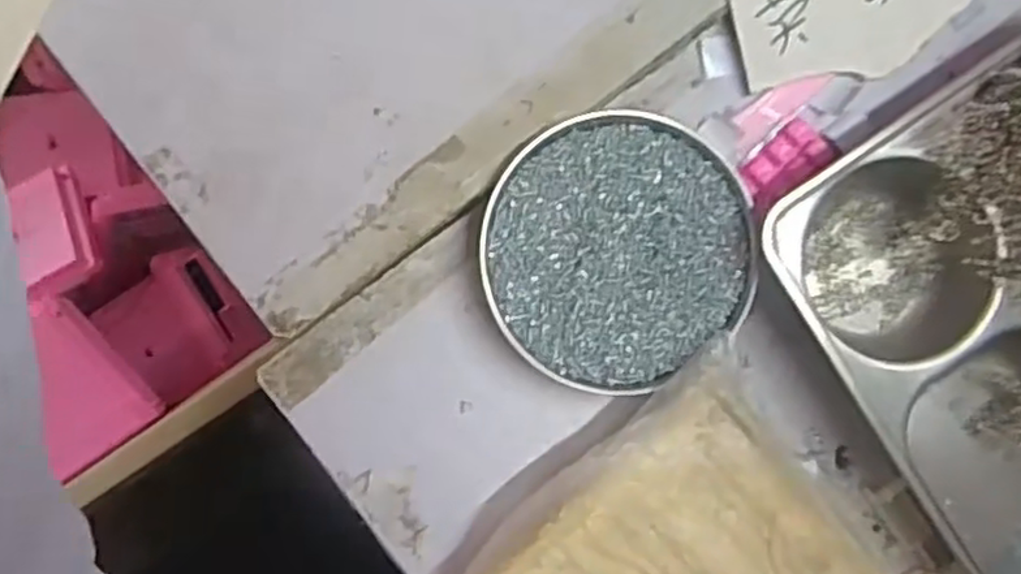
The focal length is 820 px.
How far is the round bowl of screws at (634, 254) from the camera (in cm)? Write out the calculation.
Endpoints: (617, 110), (617, 396)
Physical span ≈ 14.4 cm
Span in the image = 396 - 110 = 286 px
Distance from the camera = focal length * physical span / span in the image = 820 * 14.4 / 286 = 41.3 cm
